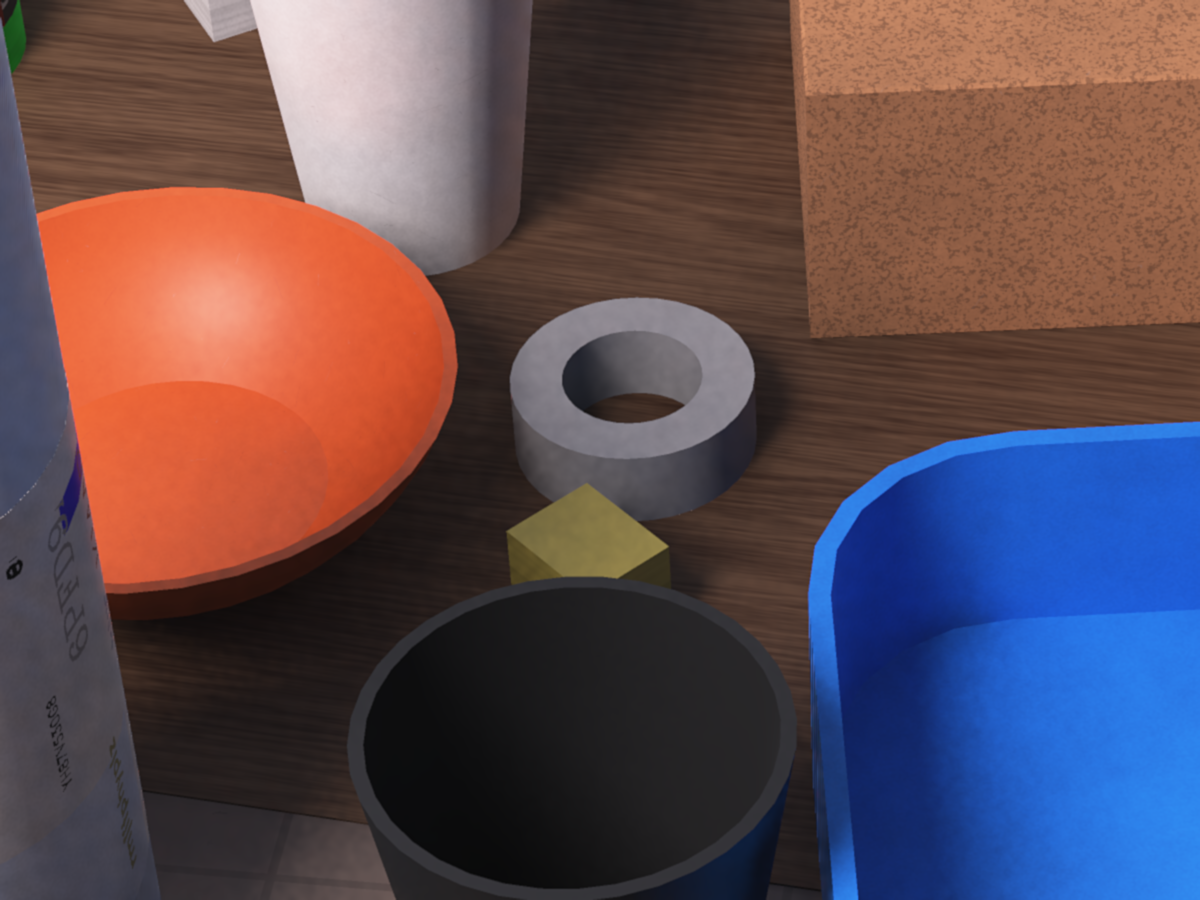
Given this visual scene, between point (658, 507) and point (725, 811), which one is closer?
point (725, 811)

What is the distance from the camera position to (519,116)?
3.217 ft

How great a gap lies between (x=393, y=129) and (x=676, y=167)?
9.2cm

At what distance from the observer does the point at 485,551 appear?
920 millimetres

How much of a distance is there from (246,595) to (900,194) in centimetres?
18.0

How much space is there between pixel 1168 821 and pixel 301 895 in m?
0.179

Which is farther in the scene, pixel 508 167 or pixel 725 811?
pixel 508 167

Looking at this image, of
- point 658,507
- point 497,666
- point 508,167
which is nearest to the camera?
point 497,666

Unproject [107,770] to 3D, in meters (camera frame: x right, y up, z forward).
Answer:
(-0.092, -0.060, 0.769)

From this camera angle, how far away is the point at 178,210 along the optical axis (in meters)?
0.963

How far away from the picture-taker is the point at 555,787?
32.21 inches

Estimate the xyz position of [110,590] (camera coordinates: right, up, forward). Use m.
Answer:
(-0.103, -0.030, 0.863)

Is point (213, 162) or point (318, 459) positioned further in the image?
point (213, 162)

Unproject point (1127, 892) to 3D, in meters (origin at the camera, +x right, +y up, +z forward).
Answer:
(0.107, -0.089, 0.831)

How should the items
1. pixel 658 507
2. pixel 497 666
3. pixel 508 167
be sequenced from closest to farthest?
pixel 497 666 → pixel 658 507 → pixel 508 167

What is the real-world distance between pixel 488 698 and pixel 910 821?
0.335 feet

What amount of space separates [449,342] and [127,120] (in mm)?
165

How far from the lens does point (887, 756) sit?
86.3cm

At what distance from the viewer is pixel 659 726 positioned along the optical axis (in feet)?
2.644

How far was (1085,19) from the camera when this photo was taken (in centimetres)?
93.4

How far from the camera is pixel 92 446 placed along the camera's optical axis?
3.106 feet

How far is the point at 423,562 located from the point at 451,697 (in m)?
0.125

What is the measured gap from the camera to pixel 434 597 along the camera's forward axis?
910 mm
